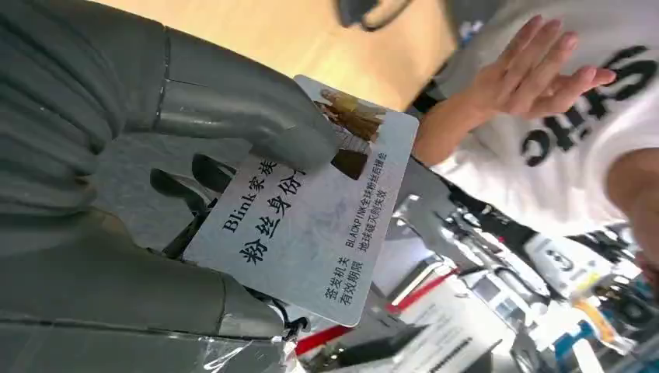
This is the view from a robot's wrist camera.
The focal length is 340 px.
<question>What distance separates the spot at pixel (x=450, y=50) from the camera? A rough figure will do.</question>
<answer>574 mm</answer>
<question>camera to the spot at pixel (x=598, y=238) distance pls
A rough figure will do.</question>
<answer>1547 mm</answer>
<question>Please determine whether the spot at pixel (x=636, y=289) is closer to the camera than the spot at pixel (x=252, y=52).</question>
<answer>No</answer>
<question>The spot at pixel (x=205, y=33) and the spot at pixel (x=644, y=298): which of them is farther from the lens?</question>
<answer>The spot at pixel (x=644, y=298)</answer>
